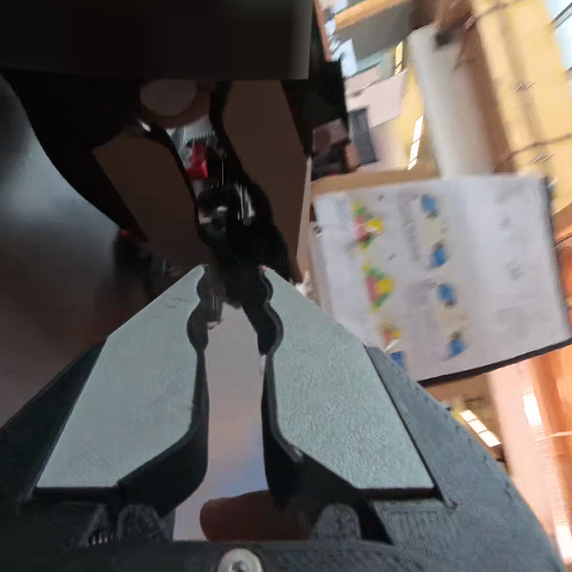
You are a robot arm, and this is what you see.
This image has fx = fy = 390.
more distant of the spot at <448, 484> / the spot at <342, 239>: the spot at <342, 239>
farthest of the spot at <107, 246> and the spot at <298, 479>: the spot at <107, 246>
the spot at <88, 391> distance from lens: 8 cm
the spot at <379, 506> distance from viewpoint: 6 cm
